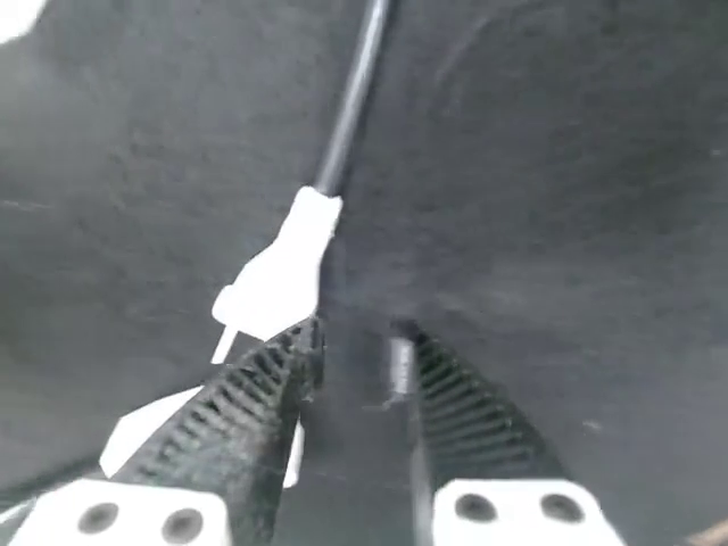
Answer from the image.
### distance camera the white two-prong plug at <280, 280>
Around 13.4 centimetres

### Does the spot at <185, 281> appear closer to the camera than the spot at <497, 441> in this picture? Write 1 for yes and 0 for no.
0

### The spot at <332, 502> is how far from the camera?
Around 18.2 centimetres

